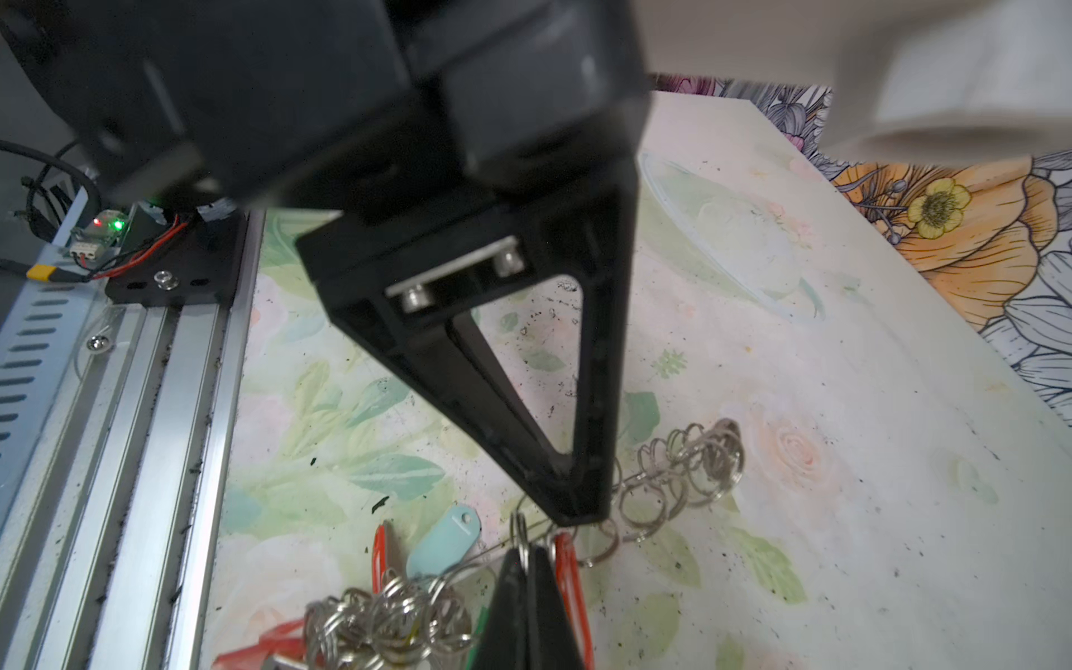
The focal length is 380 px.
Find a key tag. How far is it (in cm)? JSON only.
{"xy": [452, 536], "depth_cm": 21.3}
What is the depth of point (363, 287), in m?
0.07
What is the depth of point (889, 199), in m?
0.52
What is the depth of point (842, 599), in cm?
23.8
